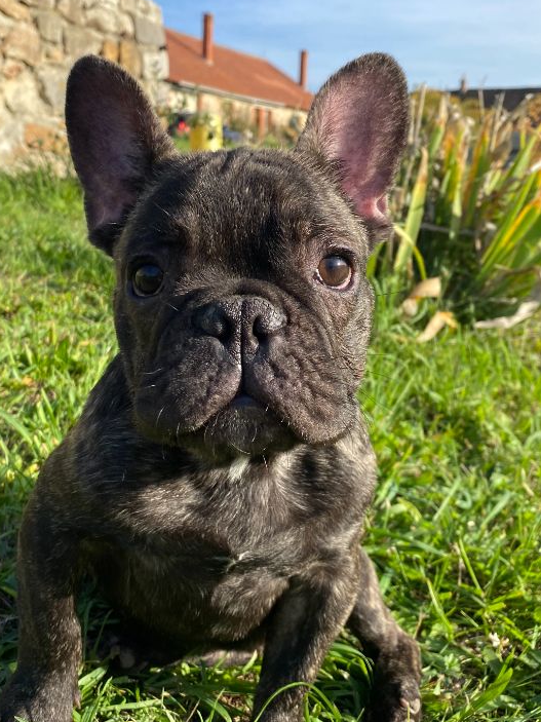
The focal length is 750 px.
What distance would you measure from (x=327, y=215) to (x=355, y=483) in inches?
33.5

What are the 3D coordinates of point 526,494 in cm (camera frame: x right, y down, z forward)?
(130, 68, 387)

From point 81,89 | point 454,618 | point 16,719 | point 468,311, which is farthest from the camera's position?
point 468,311

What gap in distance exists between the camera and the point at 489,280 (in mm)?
6077

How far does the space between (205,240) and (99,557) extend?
1025 millimetres

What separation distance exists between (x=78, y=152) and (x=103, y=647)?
171 cm

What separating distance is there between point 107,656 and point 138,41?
1118 centimetres

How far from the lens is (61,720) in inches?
84.4

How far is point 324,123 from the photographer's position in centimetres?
273

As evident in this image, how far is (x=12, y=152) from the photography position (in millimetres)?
10227

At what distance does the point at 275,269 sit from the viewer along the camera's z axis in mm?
2144

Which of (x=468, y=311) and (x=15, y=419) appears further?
(x=468, y=311)

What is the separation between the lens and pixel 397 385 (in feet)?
15.2

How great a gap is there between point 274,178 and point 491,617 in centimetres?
190

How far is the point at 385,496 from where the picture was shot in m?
3.50

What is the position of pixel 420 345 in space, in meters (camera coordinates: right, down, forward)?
(1.09, -0.11, 5.48)

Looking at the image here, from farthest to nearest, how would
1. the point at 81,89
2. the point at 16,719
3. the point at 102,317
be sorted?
the point at 102,317 > the point at 81,89 > the point at 16,719

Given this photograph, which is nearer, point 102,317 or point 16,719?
point 16,719

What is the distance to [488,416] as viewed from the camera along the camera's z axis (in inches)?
177

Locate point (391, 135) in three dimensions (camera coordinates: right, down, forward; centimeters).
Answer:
(43, -81, 268)

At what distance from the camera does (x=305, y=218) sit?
2190 millimetres

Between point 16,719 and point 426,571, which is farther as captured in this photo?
point 426,571

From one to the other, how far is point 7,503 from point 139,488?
1.10m
